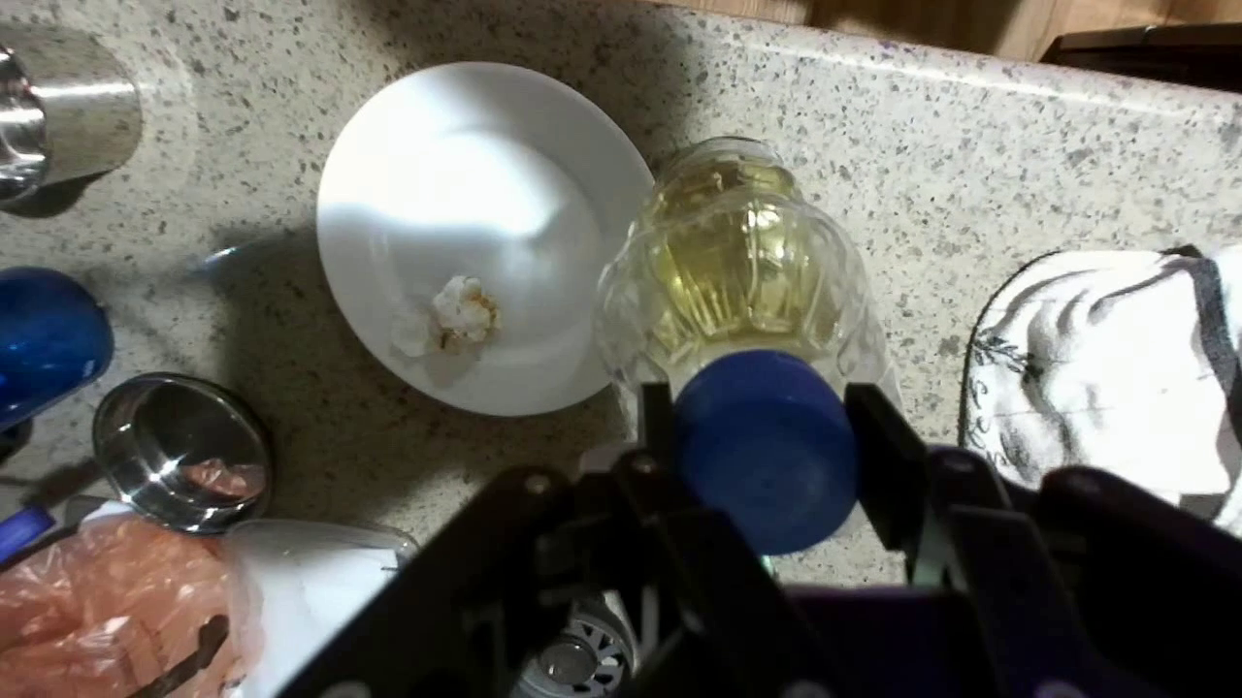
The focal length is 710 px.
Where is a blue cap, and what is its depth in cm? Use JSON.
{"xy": [767, 460], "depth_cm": 15.1}
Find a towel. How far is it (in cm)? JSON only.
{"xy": [1106, 378], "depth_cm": 40.0}
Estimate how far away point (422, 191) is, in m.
0.44
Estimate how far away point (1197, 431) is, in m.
0.39
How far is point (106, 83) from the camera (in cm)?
42.3
